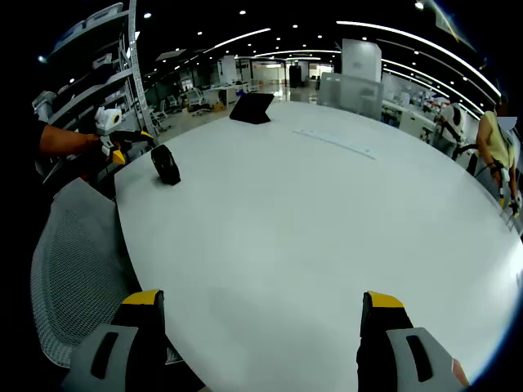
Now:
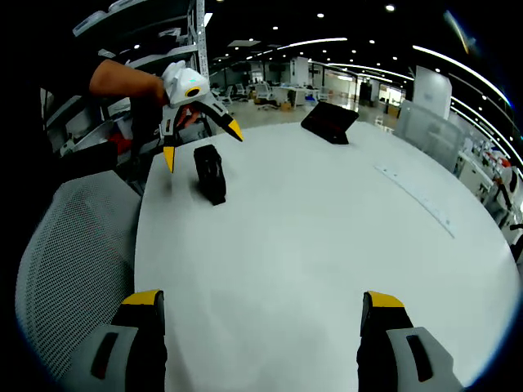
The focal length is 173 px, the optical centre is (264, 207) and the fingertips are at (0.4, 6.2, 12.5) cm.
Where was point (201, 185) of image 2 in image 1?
[161, 176]
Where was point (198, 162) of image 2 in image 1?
[156, 159]
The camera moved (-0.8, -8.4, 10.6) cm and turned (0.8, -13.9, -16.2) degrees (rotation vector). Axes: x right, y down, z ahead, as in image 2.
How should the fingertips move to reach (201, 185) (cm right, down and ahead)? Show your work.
In image 1: (161, 176)
Lens distortion: too large to triangulate
Estimated depth ≈ 31.6 cm
Right of the camera ≈ -12.1 cm
Down from the camera ≈ -4.1 cm
From the fingertips = (right, down, depth) − fingertips = (-12.1, -4.1, 31.6) − (0.4, 6.2, 12.5) = (-12.5, -10.3, 19.1) cm
Between the fingers? no
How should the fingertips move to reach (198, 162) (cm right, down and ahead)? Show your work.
In image 1: (156, 159)
Lens distortion: too large to triangulate
Estimated depth ≈ 29.3 cm
Right of the camera ≈ -12.1 cm
Down from the camera ≈ -8.3 cm
From the fingertips = (right, down, depth) − fingertips = (-12.1, -8.3, 29.3) − (0.4, 6.2, 12.5) = (-12.5, -14.5, 16.8) cm
Between the fingers? no
